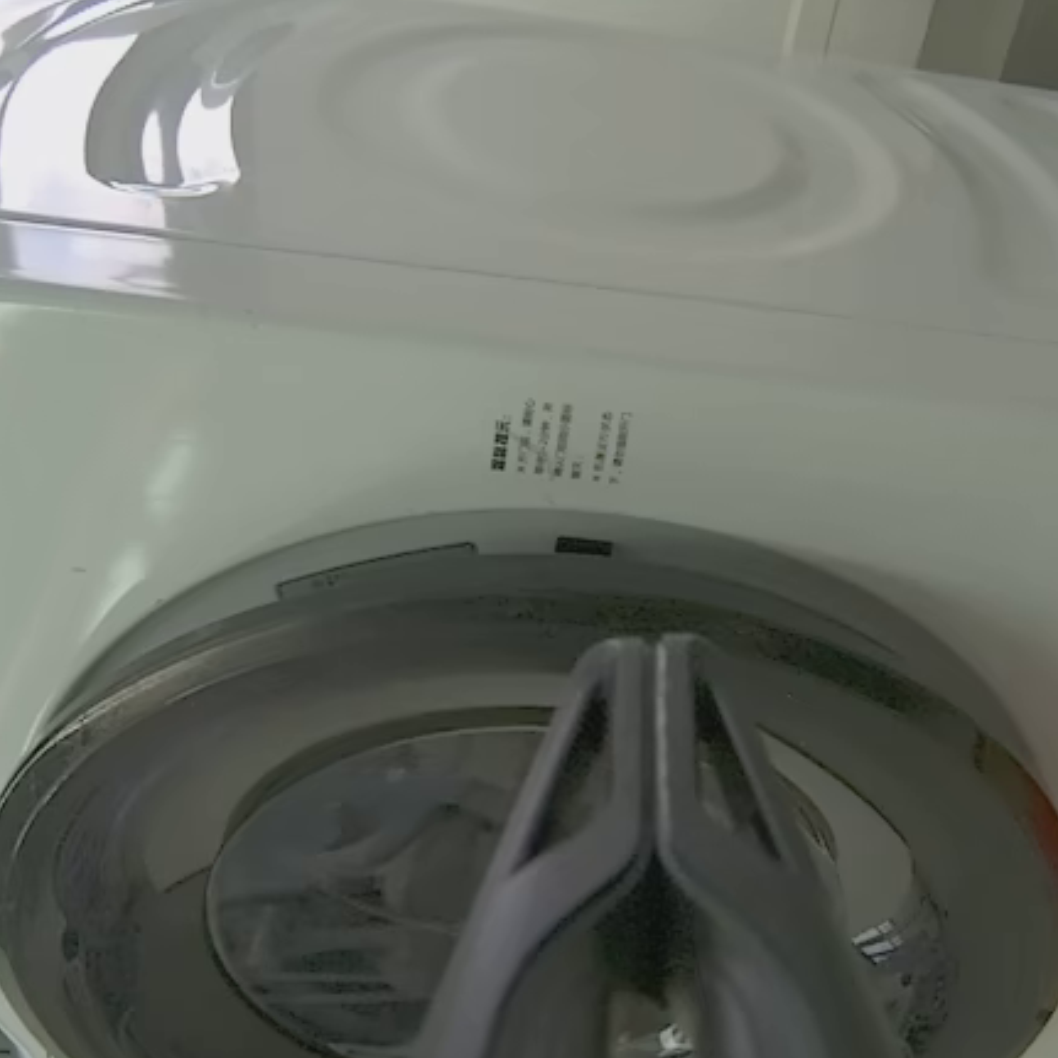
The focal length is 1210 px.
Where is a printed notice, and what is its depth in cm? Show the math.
Pixel: (556, 440)
Endpoints: (491, 433), (630, 445)
Size in pixels = sqrt((630 - 491)^2 + (445 - 433)^2) = 140 px
True size: about 4.7 cm
Depth = focal length * true size / size in pixels = 1210 * 4.7 / 140 = 40.6 cm
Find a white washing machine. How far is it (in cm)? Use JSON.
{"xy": [217, 349], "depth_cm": 39.0}
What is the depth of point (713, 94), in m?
0.634
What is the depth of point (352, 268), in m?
0.418
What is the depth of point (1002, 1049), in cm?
54.8
